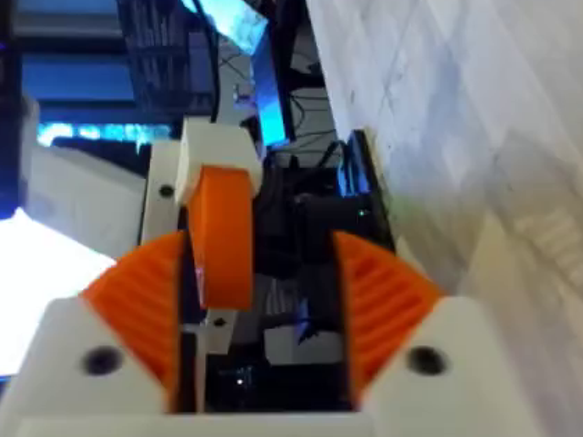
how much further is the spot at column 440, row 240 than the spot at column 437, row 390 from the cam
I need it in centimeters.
23.5 centimetres more distance.
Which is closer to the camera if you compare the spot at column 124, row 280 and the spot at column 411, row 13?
I'd say the spot at column 124, row 280.
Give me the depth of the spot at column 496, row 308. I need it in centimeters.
It's about 28.4 centimetres away.
